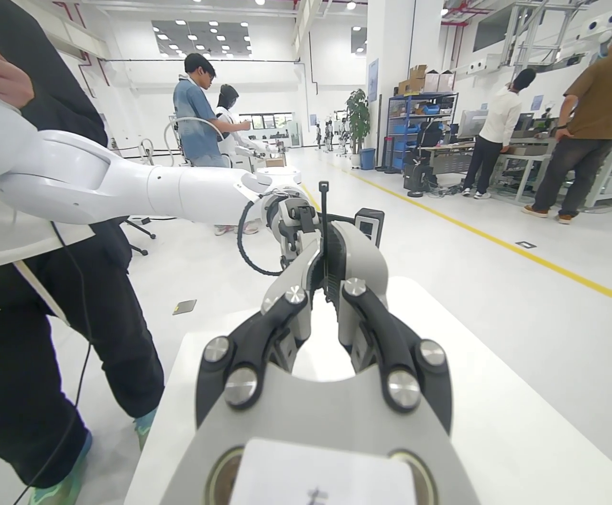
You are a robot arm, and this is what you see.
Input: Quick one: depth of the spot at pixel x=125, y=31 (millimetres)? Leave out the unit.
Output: 5001
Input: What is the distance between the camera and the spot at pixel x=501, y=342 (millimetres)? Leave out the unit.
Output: 1152
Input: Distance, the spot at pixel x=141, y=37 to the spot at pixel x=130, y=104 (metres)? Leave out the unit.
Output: 1.545
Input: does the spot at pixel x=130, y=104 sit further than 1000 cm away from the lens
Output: No.
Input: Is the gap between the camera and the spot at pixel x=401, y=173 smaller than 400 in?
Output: Yes.
